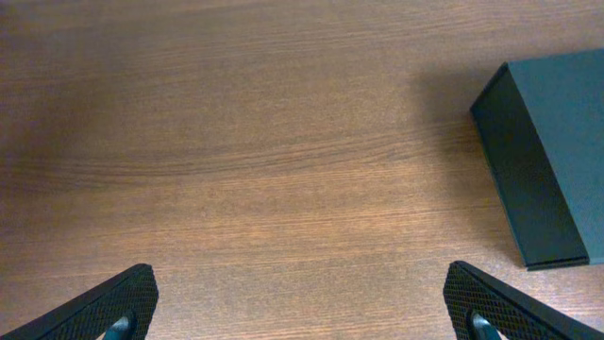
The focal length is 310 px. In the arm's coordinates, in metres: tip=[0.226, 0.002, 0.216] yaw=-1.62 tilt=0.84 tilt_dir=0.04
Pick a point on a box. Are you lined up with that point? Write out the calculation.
Box: pixel (557, 150)
Going straight down, the gripper lands at: (325, 287)
Gap right in the image ≈ 0.196 m
Gap up in the image ≈ 0.104 m
Image right, in the arm's axes = (cos(yaw), sin(yaw)) = (cos(-1.62), sin(-1.62)) = (-0.049, -0.999)
Image up, in the arm's axes = (-sin(yaw), cos(yaw)) = (0.999, -0.049)
Move = gap right × image right + gap up × image up = 0.196 × (-0.049, -0.999) + 0.104 × (0.999, -0.049) = (0.094, -0.201) m
Goal = tip + move = (0.226, 0.002) + (0.094, -0.201) = (0.320, -0.199) m
Distance to move = √(0.094² + (-0.201)²) = 0.222 m
Lined up (within 0.02 m)? 0.222 ≥ 0.02, so no
